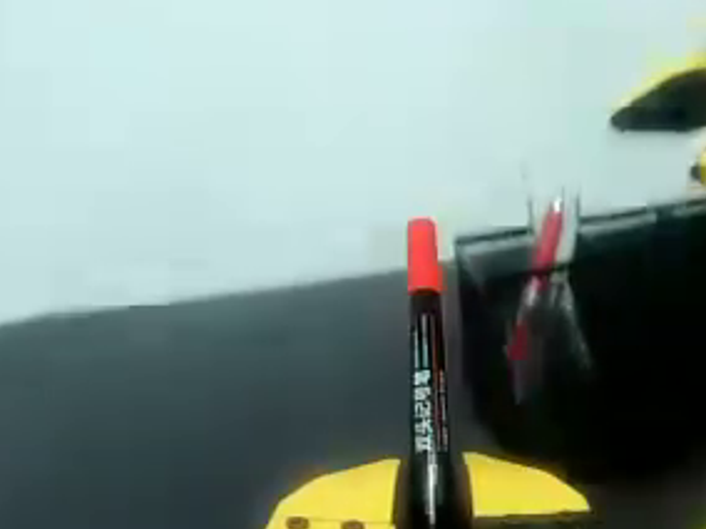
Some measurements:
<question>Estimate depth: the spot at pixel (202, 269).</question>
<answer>I'd say 0.609 metres.</answer>
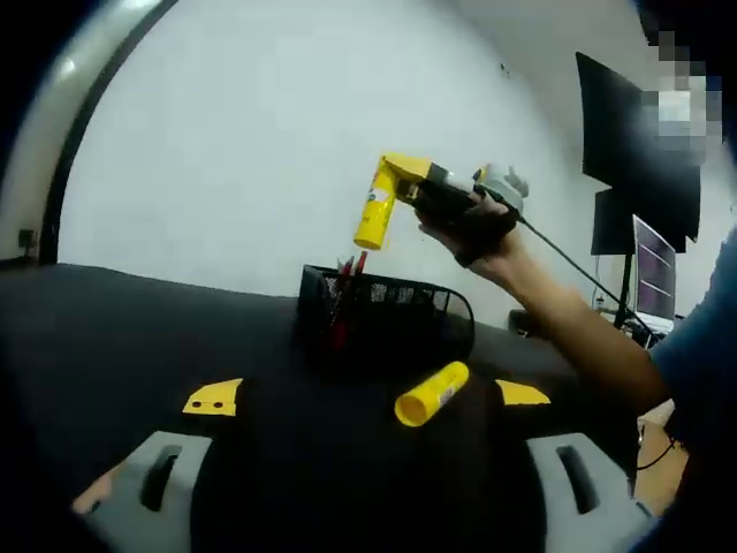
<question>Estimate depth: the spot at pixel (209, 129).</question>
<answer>I'd say 0.408 metres.</answer>
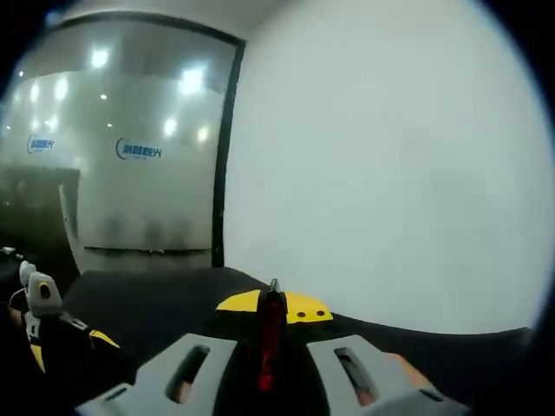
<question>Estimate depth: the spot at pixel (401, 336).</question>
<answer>I'd say 0.232 metres.</answer>
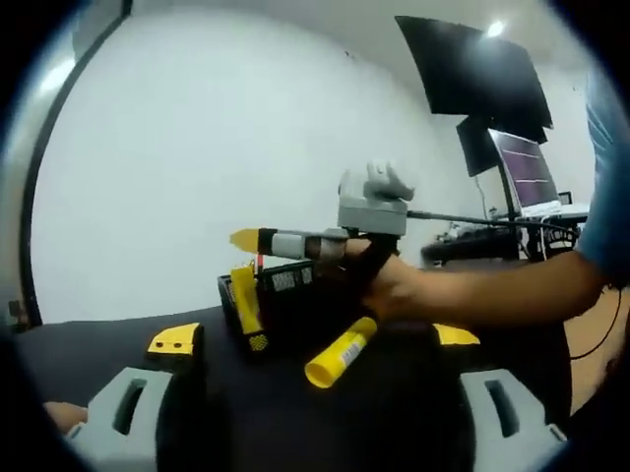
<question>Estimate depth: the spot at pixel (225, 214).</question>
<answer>I'd say 0.586 metres.</answer>
